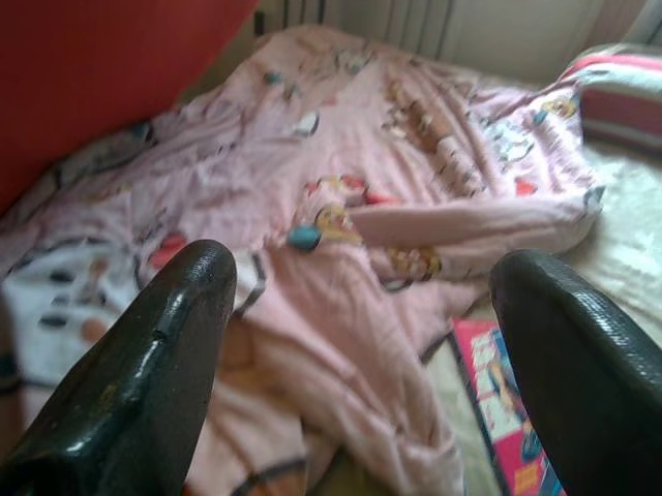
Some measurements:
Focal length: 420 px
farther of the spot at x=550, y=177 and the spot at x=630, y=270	the spot at x=550, y=177
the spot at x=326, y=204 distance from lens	549mm
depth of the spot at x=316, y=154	798mm
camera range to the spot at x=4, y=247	529mm
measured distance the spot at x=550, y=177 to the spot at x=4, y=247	960mm
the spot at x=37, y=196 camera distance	627mm
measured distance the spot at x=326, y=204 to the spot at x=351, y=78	704mm
